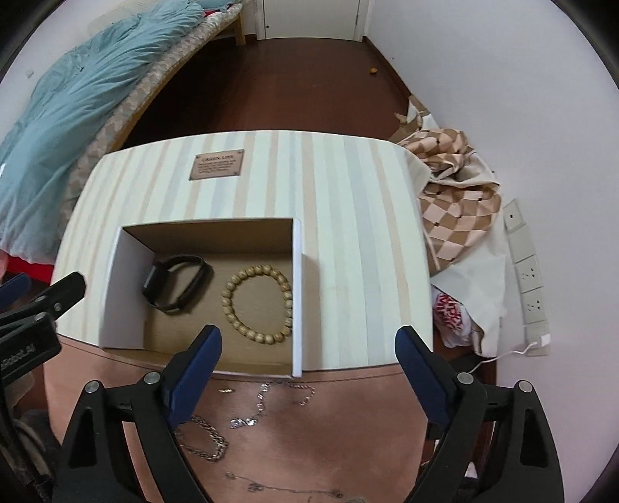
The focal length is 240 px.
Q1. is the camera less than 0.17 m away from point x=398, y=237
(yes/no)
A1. no

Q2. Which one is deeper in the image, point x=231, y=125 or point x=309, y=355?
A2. point x=231, y=125

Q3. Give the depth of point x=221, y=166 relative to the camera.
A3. ~0.289 m

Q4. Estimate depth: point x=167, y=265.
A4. ~0.222 m

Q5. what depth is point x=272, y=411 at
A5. ~0.197 m

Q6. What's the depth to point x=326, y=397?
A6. ~0.204 m

